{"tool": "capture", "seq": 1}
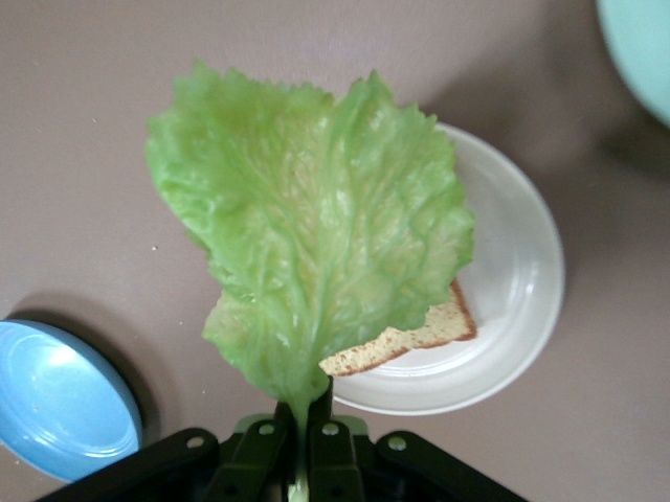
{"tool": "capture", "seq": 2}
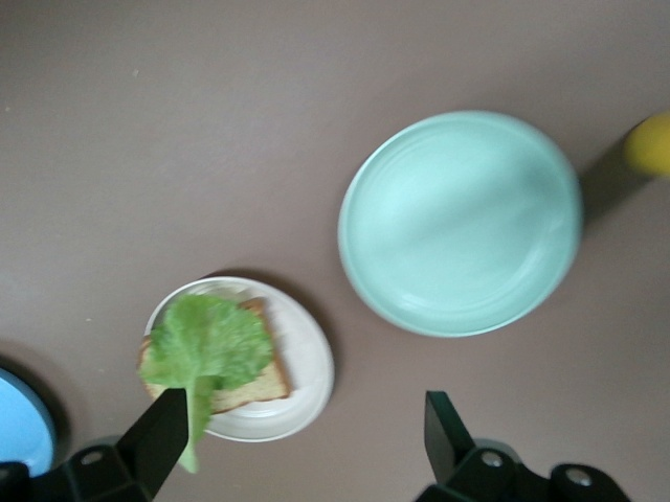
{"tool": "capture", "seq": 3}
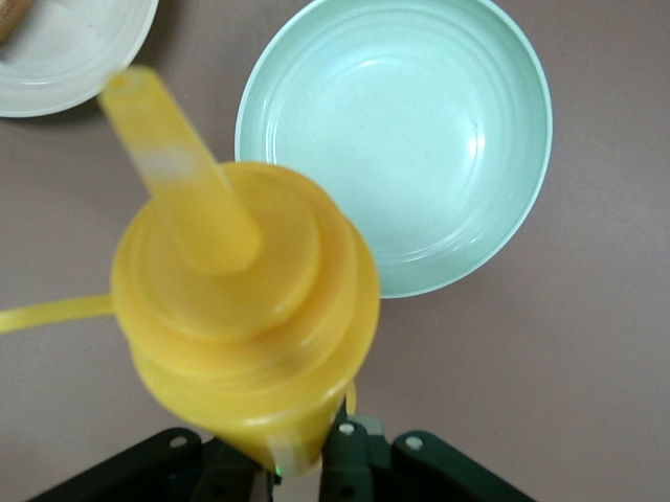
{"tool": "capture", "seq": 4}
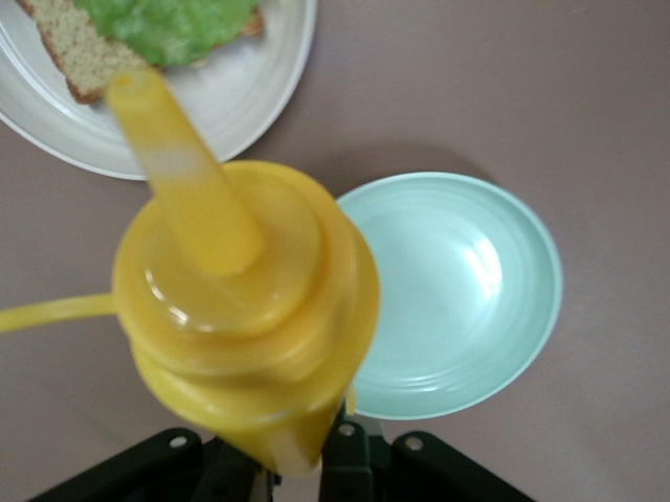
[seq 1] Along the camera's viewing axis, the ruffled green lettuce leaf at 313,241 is 4.8 in out.
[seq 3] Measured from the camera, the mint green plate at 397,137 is 10.6 in away.
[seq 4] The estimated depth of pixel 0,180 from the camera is 10.4 in.
